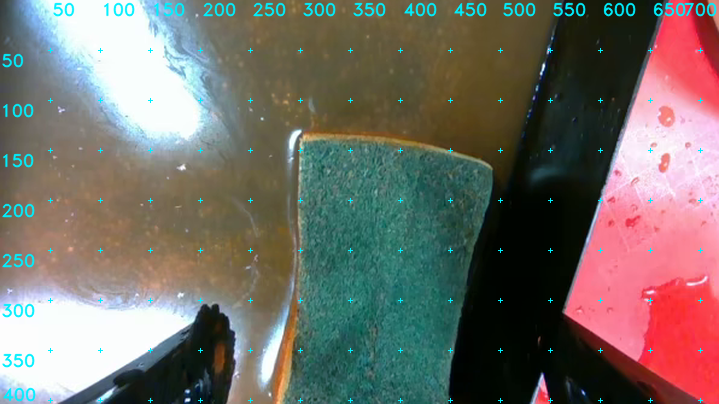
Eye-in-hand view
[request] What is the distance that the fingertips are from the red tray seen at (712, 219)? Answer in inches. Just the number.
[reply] 5.6
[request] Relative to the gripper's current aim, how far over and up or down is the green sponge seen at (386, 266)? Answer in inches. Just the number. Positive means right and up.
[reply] [0.0, 0.3]
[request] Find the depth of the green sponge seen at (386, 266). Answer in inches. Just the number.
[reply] 4.1
